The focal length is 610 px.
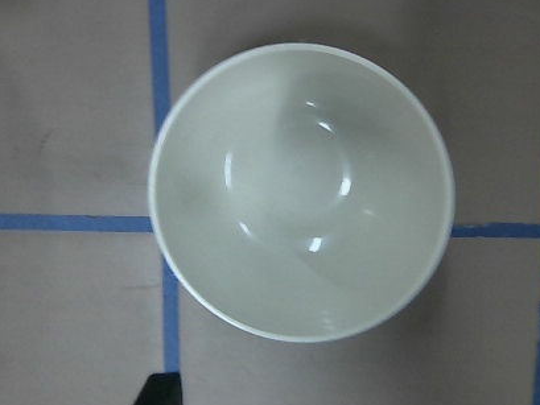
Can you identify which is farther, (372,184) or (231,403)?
(231,403)

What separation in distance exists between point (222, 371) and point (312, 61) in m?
0.186

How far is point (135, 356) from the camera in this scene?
0.365 metres

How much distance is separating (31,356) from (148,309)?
0.072m

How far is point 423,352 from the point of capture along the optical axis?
1.192ft

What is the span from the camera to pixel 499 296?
0.354m

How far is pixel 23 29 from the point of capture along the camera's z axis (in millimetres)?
321

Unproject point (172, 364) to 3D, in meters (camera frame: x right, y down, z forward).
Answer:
(-0.056, 0.094, 0.367)

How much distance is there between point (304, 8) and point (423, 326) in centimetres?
19.4

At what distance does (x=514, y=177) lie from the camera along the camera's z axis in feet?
1.103

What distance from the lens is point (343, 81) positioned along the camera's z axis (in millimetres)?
312

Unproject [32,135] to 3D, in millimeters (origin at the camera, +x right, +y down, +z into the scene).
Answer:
(-126, -36, 334)

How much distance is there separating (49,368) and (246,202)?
0.149 m

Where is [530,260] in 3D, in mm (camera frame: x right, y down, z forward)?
(151, 34, 348)

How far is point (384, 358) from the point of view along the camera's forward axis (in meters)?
0.364

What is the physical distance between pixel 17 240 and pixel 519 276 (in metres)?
0.284

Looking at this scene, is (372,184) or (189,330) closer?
(372,184)

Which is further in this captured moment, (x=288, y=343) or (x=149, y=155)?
(x=288, y=343)

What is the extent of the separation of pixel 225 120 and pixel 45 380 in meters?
0.184

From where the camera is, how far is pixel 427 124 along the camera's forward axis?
0.988 ft

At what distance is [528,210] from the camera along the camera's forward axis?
0.341 meters
